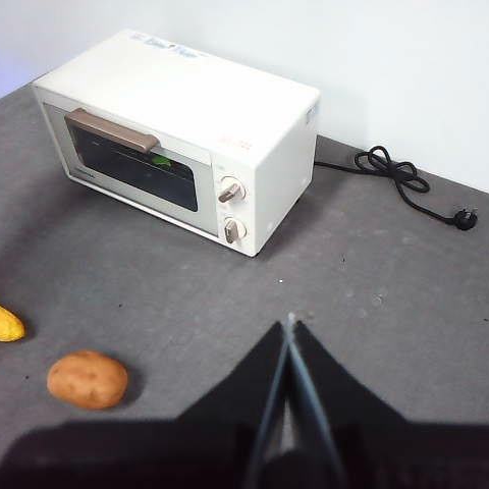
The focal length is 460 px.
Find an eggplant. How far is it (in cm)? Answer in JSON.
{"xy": [162, 162], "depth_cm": 63.9}
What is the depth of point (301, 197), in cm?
82.6
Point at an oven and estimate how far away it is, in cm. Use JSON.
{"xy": [253, 113], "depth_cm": 63.1}
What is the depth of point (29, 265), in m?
0.683
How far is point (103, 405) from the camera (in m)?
0.525
